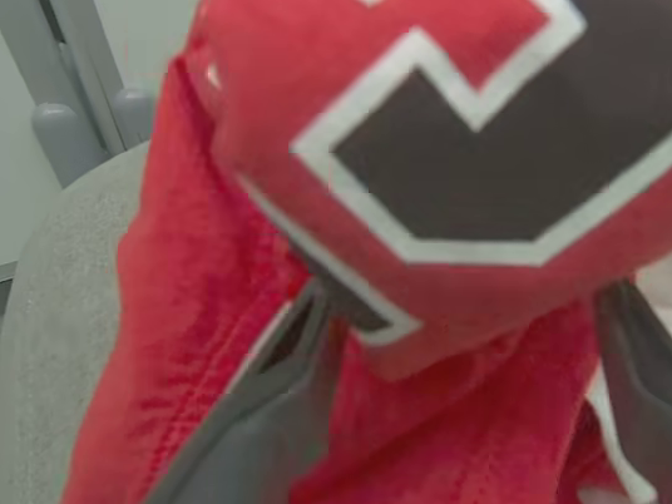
* **the spot at pixel <90, 238> distance from viewpoint:** 295 mm
* **the spot at pixel <198, 181> distance from viewpoint:** 140 mm
* **the spot at pixel <75, 380> distance from viewpoint:** 239 mm
* **the spot at pixel <176, 183> distance from viewpoint:** 141 mm
* **the spot at pixel <356, 467> distance from viewpoint:** 114 mm
* **the spot at pixel <95, 191> distance from viewpoint:** 329 mm
